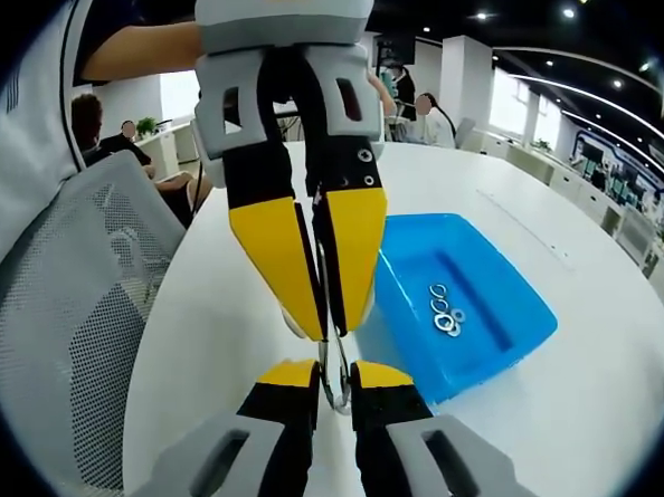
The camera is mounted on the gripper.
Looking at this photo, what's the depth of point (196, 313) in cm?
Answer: 18.7 cm
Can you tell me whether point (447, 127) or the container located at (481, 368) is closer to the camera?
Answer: the container located at (481, 368)
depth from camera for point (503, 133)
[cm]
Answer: 344.6 cm
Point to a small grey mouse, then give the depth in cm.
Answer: I'd need a view that shows the small grey mouse, and this one doesn't.
